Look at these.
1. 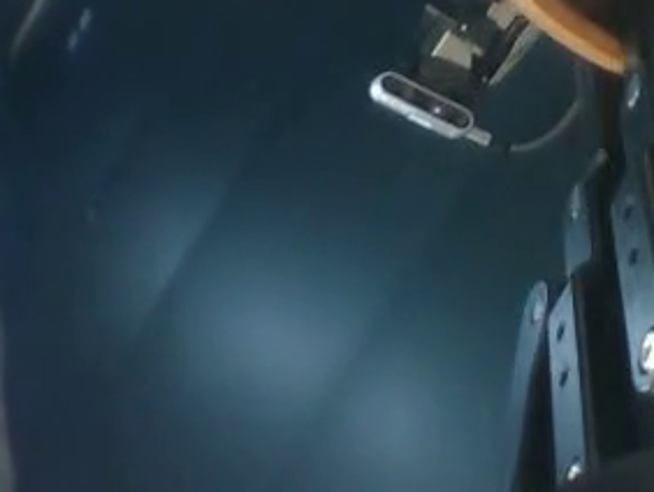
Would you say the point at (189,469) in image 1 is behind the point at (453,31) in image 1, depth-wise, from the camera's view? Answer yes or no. Yes.
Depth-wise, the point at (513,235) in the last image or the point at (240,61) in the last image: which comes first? point at (513,235) in the last image
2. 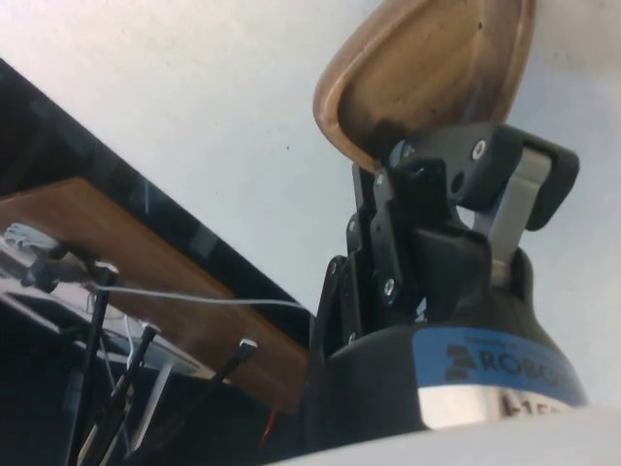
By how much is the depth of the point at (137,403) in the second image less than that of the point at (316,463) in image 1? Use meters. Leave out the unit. 0.68
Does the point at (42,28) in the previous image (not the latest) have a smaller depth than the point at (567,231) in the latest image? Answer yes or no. No.
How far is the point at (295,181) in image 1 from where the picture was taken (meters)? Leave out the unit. 2.51
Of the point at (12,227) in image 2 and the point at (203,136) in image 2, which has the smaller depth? point at (203,136) in image 2
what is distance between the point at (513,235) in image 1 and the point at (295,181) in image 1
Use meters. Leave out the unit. 0.68
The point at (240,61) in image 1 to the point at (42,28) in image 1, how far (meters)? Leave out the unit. 1.46
